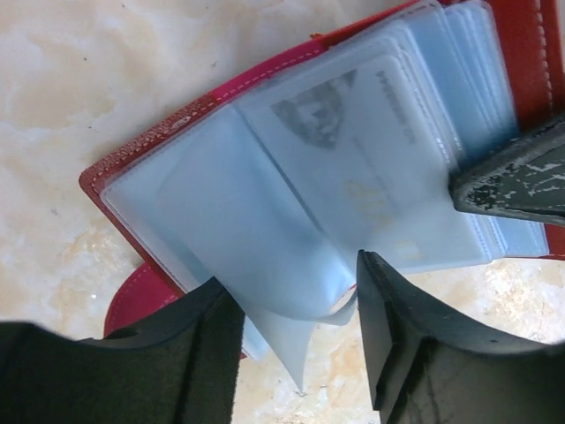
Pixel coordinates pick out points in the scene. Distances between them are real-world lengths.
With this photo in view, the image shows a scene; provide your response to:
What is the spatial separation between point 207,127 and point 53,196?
0.069 meters

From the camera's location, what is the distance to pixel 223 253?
0.137 metres

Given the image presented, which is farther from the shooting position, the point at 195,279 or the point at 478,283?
the point at 478,283

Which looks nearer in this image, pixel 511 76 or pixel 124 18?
pixel 511 76

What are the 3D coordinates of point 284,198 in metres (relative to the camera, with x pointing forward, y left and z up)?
(0.143, -0.001, 0.005)

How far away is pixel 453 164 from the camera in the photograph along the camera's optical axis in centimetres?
11.4

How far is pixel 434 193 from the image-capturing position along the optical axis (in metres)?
0.122

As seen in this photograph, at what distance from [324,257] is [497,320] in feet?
0.366

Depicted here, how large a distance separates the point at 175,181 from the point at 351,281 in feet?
0.276

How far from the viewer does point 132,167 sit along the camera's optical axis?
12.7cm

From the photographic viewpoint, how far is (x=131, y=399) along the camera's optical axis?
0.175 ft

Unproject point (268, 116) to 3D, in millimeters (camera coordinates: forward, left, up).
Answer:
(125, 4, 31)

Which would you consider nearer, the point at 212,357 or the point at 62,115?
the point at 212,357

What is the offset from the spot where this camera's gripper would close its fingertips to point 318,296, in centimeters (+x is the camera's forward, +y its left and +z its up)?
(0.7, -0.5, -1.5)

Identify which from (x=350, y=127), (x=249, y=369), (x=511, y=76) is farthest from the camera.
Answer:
(x=249, y=369)

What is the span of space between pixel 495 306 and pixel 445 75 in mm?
144

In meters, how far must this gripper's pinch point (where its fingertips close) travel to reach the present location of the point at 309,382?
0.078

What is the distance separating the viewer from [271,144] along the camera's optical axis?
132 mm

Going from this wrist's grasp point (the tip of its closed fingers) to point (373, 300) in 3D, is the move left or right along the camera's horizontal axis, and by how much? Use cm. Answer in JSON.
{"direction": "right", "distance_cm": 1.8}

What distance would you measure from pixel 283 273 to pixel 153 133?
6.8cm

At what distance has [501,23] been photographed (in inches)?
3.37

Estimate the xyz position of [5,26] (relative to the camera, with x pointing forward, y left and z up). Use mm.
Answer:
(131, 92, 61)

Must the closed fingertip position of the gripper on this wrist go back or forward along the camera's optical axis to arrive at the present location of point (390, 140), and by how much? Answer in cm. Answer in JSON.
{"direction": "back", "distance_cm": 3.5}

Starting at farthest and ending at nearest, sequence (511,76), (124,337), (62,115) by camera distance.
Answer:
(62,115) → (511,76) → (124,337)

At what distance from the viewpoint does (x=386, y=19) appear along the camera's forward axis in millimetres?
97

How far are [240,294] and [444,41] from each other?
93mm

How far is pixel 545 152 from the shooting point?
94 millimetres
